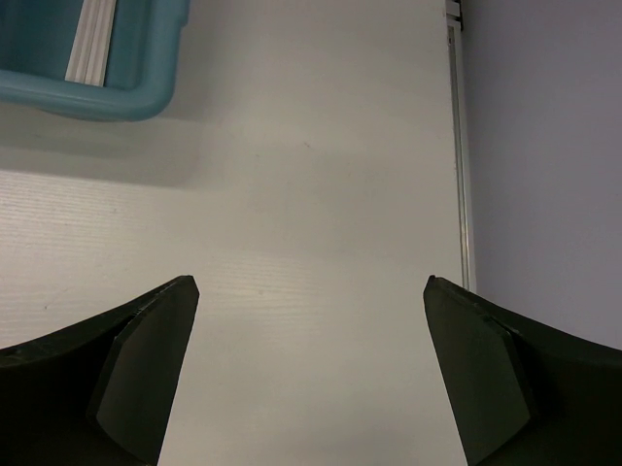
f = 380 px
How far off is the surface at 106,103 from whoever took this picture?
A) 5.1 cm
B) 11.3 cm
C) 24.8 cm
C)
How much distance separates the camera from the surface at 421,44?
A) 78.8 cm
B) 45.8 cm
B)
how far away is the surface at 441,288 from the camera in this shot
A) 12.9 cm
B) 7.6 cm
A)
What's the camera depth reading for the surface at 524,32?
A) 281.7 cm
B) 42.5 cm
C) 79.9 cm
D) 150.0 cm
B)
